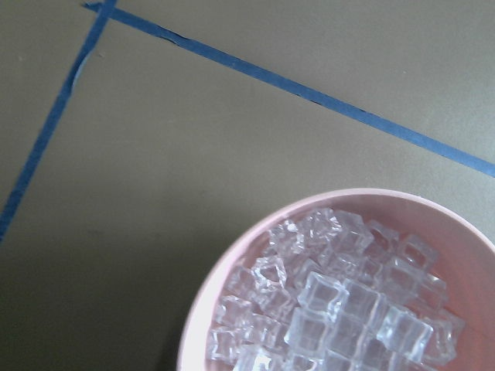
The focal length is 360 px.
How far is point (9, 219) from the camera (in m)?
0.285
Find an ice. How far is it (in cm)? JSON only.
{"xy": [233, 312], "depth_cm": 24.3}
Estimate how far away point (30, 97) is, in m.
0.291
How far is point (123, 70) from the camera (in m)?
0.295
